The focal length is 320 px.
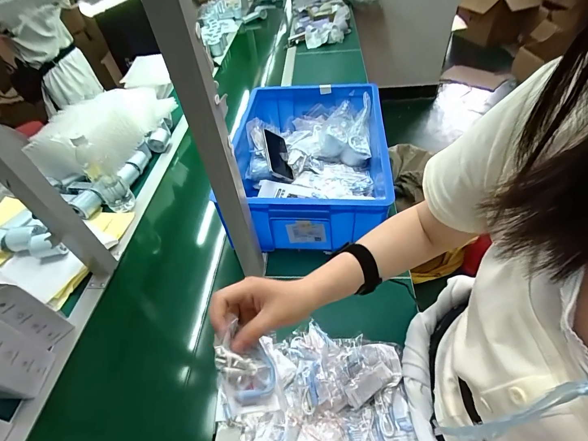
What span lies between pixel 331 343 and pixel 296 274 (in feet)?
0.515

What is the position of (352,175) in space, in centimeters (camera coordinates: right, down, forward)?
(14.5, -11.1, 78.4)

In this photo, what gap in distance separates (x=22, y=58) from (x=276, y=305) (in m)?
1.538

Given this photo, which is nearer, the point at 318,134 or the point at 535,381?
the point at 535,381

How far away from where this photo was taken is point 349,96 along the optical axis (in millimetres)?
870

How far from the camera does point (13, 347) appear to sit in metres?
0.505

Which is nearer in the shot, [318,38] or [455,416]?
[455,416]

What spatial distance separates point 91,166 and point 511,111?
0.828 m

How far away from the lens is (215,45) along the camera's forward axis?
57.47 inches

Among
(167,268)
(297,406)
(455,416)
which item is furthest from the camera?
(167,268)

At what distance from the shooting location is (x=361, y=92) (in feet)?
2.839

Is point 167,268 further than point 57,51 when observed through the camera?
No

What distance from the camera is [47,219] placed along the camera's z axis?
1.854 ft

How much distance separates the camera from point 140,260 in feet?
3.108

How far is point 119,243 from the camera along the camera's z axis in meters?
0.756

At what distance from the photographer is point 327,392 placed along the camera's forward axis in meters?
0.474

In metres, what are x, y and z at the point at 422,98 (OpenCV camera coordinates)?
(0.926, -0.876, 2.285)

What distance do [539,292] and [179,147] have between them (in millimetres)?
1043

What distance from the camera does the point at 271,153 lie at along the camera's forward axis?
96.8cm

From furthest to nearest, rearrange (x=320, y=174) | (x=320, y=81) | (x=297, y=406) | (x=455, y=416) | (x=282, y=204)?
1. (x=320, y=81)
2. (x=320, y=174)
3. (x=282, y=204)
4. (x=297, y=406)
5. (x=455, y=416)

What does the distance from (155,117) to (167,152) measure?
14.8cm

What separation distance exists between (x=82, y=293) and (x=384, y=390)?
2.042 feet

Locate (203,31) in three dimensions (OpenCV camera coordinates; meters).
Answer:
(-0.438, -0.914, 1.542)
